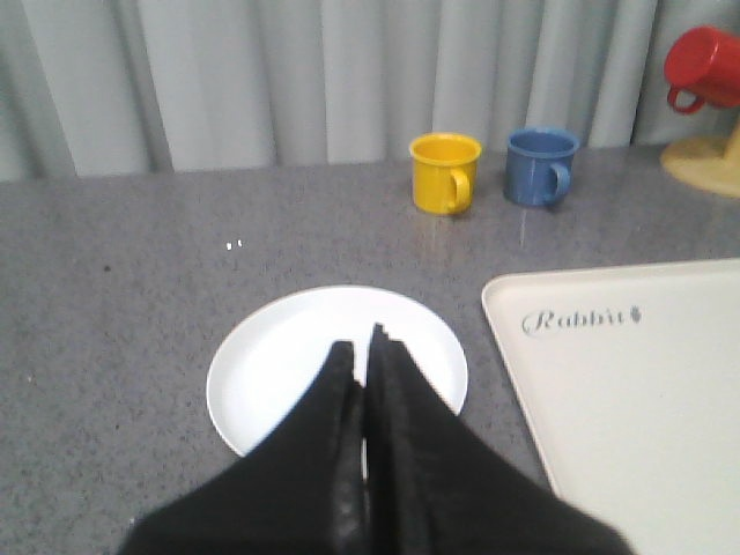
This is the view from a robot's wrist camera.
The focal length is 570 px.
What would you say the width of the yellow cup at (445,156) is? Give it in cm. Return JSON.
Answer: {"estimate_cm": 6.9}
The blue cup at (540,150) — how wide is it in reality? Give it in cm. Return JSON.
Answer: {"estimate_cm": 7.1}
In this picture, how far from the camera is the blue cup at (540,150)? Give it in cm. Return JSON.
Answer: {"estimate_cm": 64.0}
Compare the depth of the yellow cup at (445,156) and the plate at (268,361); which is closer to the camera? Return JSON.
Answer: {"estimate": "plate"}
